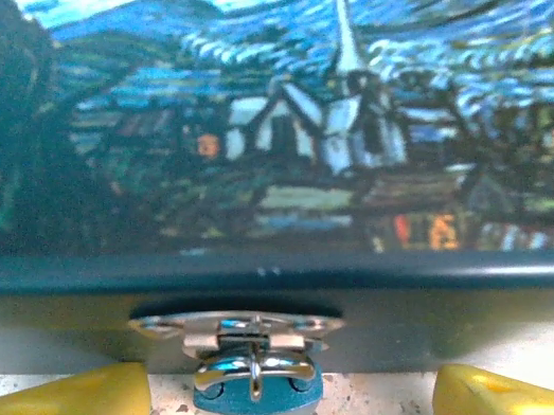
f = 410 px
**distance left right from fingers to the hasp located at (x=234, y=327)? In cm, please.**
left: 0.9 cm

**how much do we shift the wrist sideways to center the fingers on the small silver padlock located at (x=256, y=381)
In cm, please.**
left: 0.6 cm

